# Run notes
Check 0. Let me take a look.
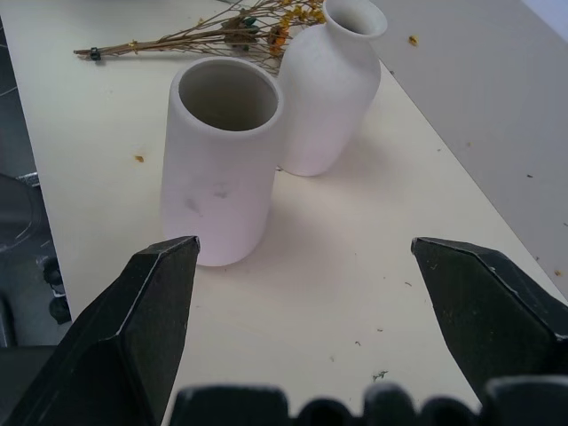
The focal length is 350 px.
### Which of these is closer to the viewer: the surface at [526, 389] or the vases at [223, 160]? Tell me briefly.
It looks like the surface at [526, 389] is nearer.

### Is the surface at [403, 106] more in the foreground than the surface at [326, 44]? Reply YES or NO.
NO.

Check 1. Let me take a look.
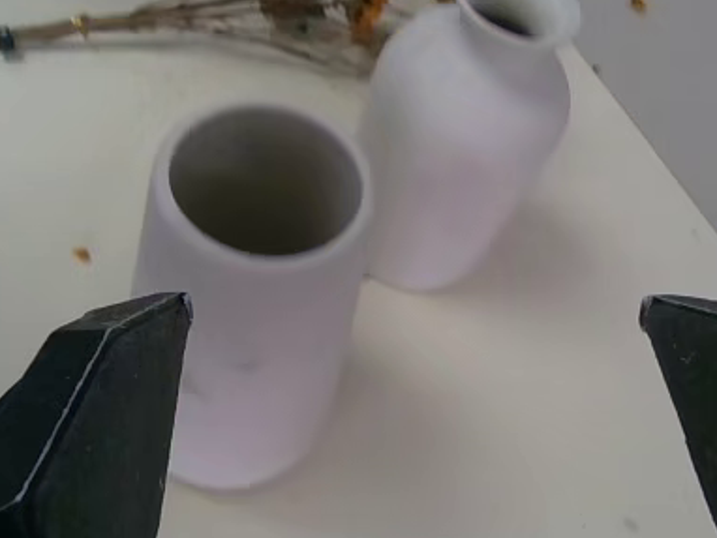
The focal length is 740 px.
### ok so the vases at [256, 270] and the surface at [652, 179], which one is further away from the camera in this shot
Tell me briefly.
The surface at [652, 179] sits farther back.

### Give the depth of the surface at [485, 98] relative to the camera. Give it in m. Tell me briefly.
Approximately 0.260 meters.

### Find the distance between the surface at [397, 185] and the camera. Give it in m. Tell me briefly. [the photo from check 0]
0.362 meters.

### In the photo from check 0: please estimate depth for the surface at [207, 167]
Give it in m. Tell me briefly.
It's about 0.178 meters away.

